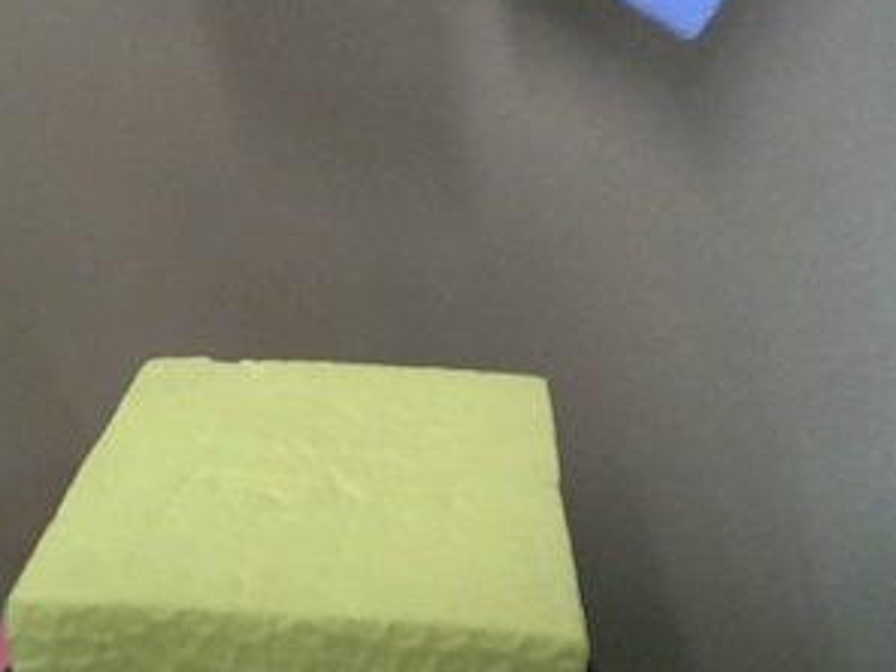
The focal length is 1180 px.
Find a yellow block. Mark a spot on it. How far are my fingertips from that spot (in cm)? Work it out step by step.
Where the fingertips would meet: at (320, 669), depth ≈ 16.4 cm
Yellow block: at (301, 628), depth ≈ 11.2 cm
Ahead = object depth - fingertip depth = 11.2 - 16.4 = -5.2 cm
Right of the fingertips ≈ 0.1 cm
Down from the fingertips ≈ -2.4 cm
Distance = sqrt(ahead^2 + right^2 + down^2) = sqrt((-5.2)^2 + 0.1^2 + (-2.4)^2) = 5.7 cm
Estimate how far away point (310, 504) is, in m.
0.131
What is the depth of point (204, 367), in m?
0.165
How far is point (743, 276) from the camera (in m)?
0.300
